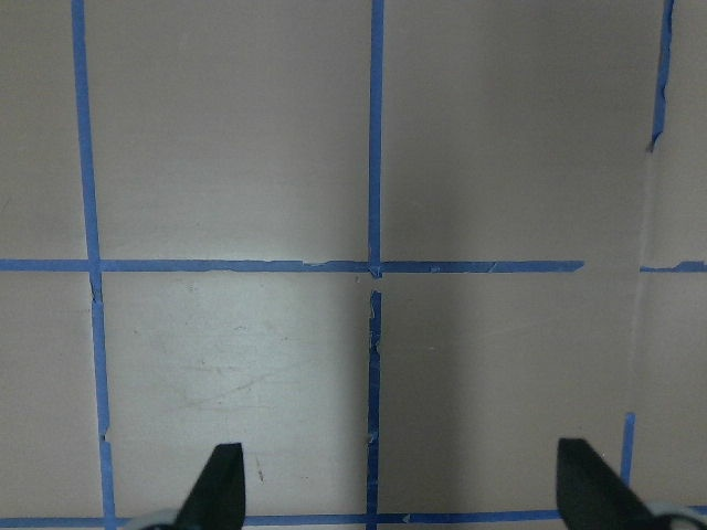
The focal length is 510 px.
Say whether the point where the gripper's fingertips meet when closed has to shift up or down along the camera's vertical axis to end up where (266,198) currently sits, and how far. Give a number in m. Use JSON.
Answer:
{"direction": "up", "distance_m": 0.116}

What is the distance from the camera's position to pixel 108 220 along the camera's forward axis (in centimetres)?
43.4

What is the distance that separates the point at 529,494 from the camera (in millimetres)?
488

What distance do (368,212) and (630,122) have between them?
239 millimetres

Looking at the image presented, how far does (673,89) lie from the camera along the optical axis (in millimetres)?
440

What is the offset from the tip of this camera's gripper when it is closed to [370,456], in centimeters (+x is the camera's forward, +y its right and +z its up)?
(31.5, 0.1, -11.8)

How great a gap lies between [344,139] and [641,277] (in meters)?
0.294

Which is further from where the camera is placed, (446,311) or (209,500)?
(446,311)

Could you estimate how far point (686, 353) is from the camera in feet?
1.560

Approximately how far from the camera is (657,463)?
0.490 meters

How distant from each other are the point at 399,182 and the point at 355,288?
10.0 cm

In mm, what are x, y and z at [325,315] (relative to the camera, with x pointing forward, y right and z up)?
(454, -28, -43)

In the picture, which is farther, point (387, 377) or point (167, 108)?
point (387, 377)

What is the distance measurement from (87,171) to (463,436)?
0.405 m

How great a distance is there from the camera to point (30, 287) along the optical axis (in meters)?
0.439

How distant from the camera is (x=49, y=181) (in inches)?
16.81

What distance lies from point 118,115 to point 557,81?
368 millimetres

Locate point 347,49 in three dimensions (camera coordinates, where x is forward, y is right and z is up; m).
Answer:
(0.422, -0.008, 0.180)

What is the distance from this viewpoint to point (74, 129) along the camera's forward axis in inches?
16.61

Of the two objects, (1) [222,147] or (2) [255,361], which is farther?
(2) [255,361]

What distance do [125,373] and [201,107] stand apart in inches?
9.49

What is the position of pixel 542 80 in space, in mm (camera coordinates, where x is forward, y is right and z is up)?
(433, 158, 158)

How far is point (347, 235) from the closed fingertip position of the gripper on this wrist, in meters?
0.298

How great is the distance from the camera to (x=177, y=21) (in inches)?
16.27

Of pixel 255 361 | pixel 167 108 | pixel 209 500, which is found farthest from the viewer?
pixel 255 361

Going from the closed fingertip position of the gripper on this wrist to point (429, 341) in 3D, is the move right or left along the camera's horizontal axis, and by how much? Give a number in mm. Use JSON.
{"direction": "right", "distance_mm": 53}

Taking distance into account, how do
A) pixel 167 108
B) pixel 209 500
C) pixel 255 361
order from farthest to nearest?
pixel 255 361 > pixel 167 108 > pixel 209 500
